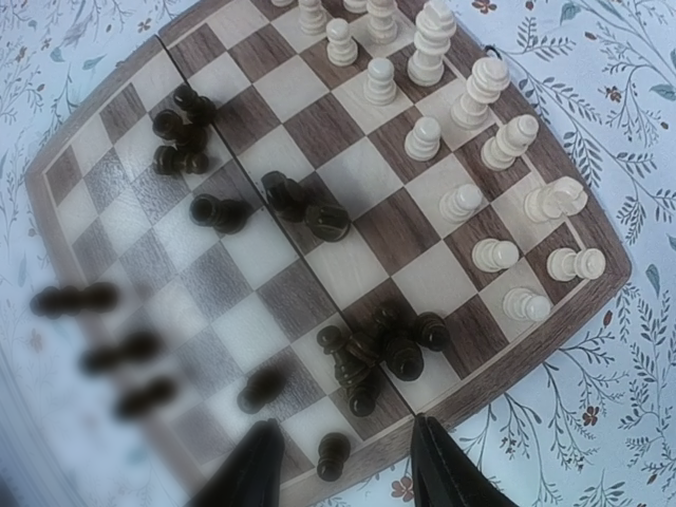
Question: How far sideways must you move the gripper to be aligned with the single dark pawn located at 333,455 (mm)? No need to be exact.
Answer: left by 4

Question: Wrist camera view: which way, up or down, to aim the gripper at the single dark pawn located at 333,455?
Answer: down

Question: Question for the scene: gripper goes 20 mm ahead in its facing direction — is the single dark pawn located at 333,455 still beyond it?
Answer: Yes.

